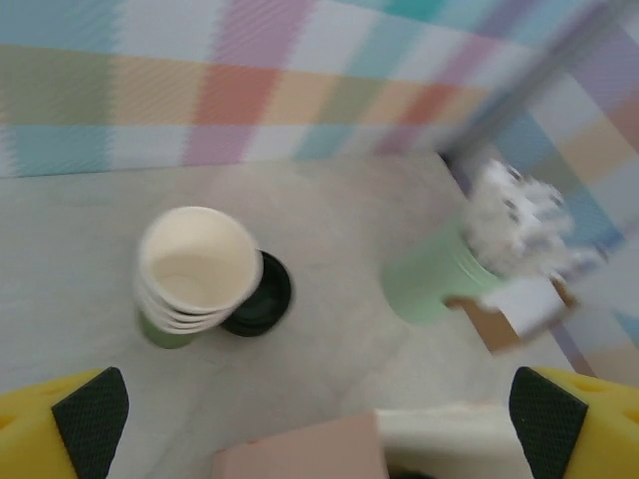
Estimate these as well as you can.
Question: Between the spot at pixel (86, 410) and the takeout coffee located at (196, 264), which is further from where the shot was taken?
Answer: the takeout coffee located at (196, 264)

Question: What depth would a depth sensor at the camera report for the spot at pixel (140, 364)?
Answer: roughly 38.1 centimeters

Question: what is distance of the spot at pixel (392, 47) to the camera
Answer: roughly 48.9 centimeters

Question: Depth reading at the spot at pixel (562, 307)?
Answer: roughly 65.8 centimeters

